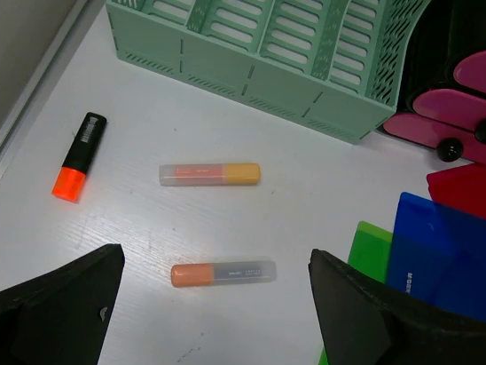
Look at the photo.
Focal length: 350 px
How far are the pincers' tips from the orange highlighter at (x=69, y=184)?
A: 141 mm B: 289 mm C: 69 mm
B
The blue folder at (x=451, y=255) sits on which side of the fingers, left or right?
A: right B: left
A
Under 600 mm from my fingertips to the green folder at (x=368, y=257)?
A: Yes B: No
A
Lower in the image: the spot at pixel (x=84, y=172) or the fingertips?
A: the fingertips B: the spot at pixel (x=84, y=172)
A
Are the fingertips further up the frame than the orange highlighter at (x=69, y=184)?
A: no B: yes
A
